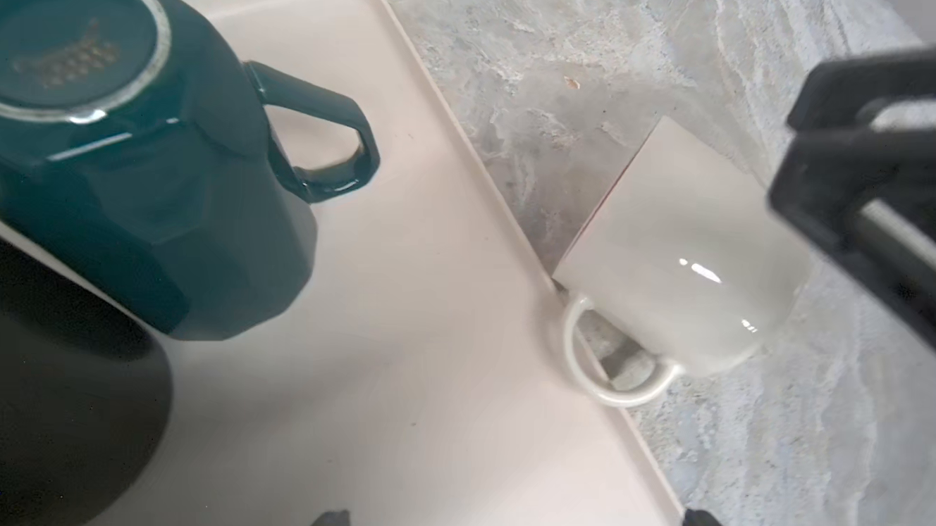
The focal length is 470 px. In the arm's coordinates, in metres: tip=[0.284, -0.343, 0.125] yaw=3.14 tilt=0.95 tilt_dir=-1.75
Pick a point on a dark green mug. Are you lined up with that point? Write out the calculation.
Dark green mug: pixel (89, 99)
Spot straight below the gripper: (456, 514)
Error right in the picture ≈ -0.102 m
Error up in the picture ≈ 0.083 m
Picture right, in the arm's axes = (cos(yaw), sin(yaw)) = (cos(3.14), sin(3.14)) = (-1.000, 0.002)
Picture up, in the arm's axes = (-sin(yaw), cos(yaw)) = (-0.002, -1.000)
Move = error right * picture right + error up * picture up = -0.102 * (-1.000, 0.002) + 0.083 * (-0.002, -1.000) = (0.102, -0.083) m
Target = tip + move = (0.284, -0.343) + (0.102, -0.083) = (0.386, -0.426) m
Length of the move = sqrt(0.102^2 + (-0.083)^2) = 0.132 m
Lined up (within 0.02 m)? 0.132 >= 0.02, so no
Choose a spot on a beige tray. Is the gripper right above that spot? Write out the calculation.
Beige tray: pixel (395, 404)
Spot straight below the gripper: (456, 514)
Error right in the picture ≈ -0.029 m
Error up in the picture ≈ 0.040 m
Picture right, in the arm's axes = (cos(yaw), sin(yaw)) = (cos(3.14), sin(3.14)) = (-1.000, 0.002)
Picture up, in the arm's axes = (-sin(yaw), cos(yaw)) = (-0.002, -1.000)
Move = error right * picture right + error up * picture up = -0.029 * (-1.000, 0.002) + 0.040 * (-0.002, -1.000) = (0.029, -0.040) m
Target = tip + move = (0.284, -0.343) + (0.029, -0.040) = (0.313, -0.383) m
Length of the move = sqrt(0.029^2 + (-0.040)^2) = 0.049 m
Lined up (within 0.02 m)? 0.049 >= 0.02, so no
